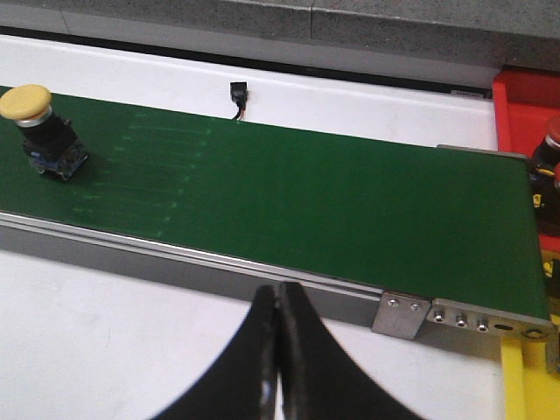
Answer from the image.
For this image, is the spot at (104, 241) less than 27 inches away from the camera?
Yep
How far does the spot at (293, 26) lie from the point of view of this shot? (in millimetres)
About 507 millimetres
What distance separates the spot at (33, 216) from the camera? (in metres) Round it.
About 0.35 metres
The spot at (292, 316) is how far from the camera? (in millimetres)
About 92 millimetres
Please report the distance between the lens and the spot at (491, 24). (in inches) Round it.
About 18 inches
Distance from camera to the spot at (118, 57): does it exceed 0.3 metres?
Yep
